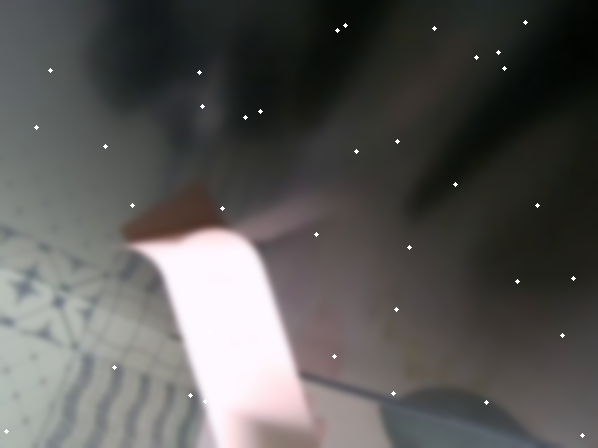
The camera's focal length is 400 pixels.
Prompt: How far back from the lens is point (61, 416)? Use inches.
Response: 23.4in

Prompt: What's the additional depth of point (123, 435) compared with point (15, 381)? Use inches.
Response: 3.5in

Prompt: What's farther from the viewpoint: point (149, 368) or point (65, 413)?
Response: Point (149, 368)

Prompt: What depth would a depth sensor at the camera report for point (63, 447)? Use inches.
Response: 23.0in

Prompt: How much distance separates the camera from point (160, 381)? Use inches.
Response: 28.1in

